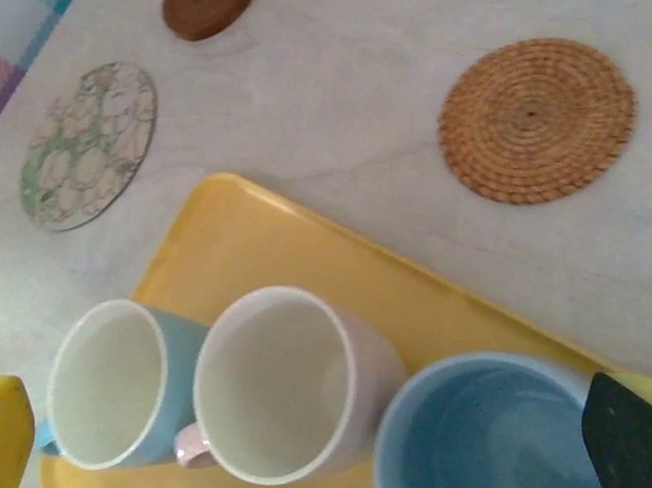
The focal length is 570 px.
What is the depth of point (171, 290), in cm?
42.2
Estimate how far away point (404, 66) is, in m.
0.393
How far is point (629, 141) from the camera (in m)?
0.300
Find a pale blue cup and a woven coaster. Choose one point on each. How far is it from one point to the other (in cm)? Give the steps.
Pale blue cup: at (122, 372), depth: about 33.5 cm
Woven coaster: at (537, 118), depth: about 32.7 cm
Difference across the image: about 28.7 cm
Depth difference = 33.5 - 32.7 = 0.8 cm
Total distance = sqrt(difference across the image^2 + depth difference^2) = sqrt(28.7^2 + 0.8^2) = 28.7 cm
